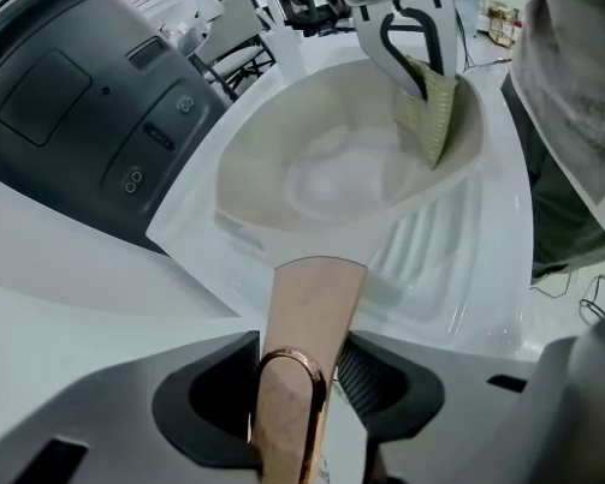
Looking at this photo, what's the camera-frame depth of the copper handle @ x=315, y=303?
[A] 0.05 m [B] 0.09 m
[B]

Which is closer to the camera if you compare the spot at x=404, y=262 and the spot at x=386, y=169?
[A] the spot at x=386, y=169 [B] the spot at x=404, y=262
[B]

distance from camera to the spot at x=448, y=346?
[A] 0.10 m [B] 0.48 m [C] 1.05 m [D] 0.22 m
[A]

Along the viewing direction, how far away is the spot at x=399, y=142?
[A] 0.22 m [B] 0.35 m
[A]

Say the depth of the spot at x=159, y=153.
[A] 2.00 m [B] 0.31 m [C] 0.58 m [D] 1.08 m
[B]

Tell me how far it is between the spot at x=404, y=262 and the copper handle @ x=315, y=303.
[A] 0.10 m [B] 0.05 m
[A]

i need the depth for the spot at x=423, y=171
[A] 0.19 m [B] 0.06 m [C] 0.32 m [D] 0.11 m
[A]

